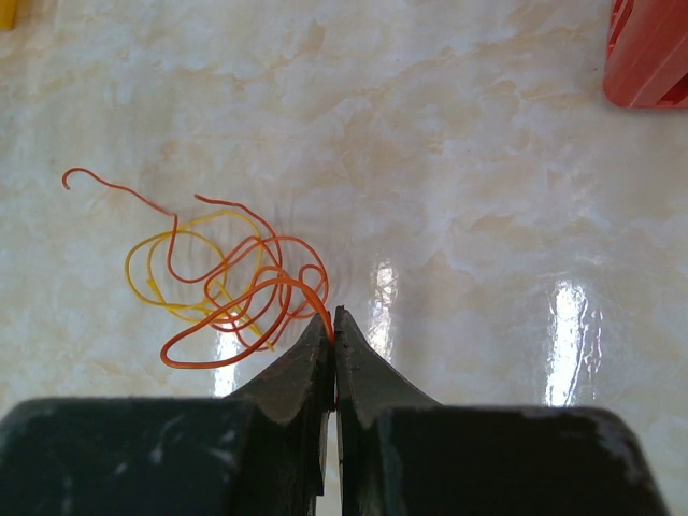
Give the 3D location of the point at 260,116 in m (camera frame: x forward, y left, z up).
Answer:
(0.251, 0.050, 0.086)

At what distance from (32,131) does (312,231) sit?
228 millimetres

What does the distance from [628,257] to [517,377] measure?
76 millimetres

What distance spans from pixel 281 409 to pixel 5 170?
0.347 meters

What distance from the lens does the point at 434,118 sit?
22.3 centimetres

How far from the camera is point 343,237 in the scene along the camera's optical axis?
23.2 centimetres

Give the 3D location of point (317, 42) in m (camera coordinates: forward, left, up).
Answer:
(0.244, 0.015, 0.127)

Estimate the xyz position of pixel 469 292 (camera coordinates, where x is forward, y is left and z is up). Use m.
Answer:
(0.213, -0.063, -0.016)

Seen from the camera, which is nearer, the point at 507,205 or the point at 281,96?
the point at 507,205

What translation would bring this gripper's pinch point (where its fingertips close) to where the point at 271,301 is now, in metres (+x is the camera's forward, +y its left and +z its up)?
(0.092, 0.038, -0.003)

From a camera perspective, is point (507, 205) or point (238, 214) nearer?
point (507, 205)

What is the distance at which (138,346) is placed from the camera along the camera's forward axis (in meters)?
0.264

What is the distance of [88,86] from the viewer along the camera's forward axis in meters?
0.288

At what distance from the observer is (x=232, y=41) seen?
0.259 metres

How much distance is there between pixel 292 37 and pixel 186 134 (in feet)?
0.291

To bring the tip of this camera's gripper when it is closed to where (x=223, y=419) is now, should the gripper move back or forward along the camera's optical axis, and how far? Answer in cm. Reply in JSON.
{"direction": "back", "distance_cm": 11.6}

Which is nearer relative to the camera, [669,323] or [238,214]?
[669,323]

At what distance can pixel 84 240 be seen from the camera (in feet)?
0.921

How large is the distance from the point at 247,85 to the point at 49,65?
16.3 centimetres

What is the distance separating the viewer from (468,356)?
0.211m

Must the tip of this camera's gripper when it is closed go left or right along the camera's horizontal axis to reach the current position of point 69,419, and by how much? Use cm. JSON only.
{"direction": "left", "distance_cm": 1.8}

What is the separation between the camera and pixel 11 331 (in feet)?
0.962

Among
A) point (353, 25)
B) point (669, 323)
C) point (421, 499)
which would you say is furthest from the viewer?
point (353, 25)

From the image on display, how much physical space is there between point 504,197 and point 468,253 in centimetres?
3.3

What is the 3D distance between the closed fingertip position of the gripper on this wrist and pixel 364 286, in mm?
80

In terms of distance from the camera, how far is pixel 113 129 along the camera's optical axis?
0.918 feet

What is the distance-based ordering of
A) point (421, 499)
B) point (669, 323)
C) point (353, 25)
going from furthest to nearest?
point (353, 25), point (669, 323), point (421, 499)
